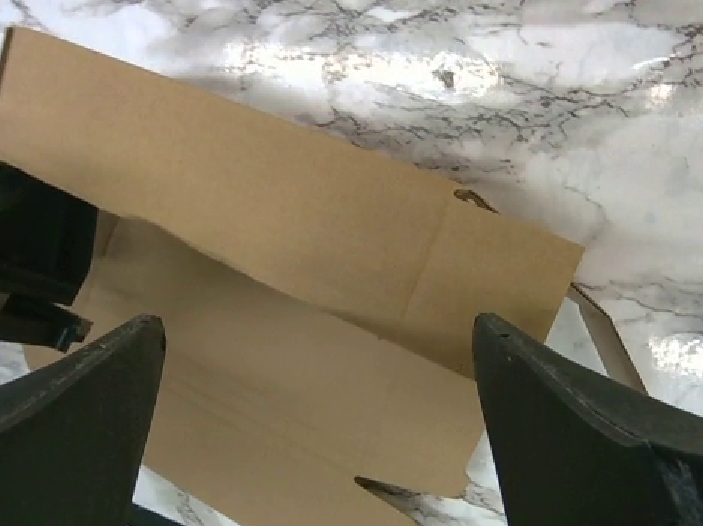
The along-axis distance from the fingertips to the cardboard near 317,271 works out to 3.1 cm.
